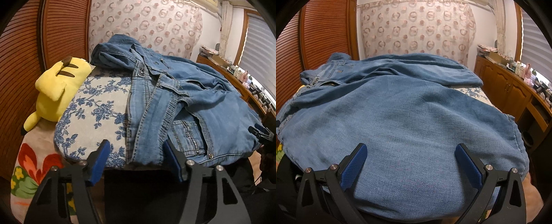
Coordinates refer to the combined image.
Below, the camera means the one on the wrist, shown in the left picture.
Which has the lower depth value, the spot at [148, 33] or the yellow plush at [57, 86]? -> yellow plush at [57, 86]
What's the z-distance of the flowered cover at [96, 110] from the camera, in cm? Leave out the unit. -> 15.8
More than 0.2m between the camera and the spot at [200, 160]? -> Nope.
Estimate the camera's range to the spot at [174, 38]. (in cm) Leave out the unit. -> 159.1
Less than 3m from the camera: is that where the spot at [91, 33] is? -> Yep.
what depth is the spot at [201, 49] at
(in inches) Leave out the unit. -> 64.9
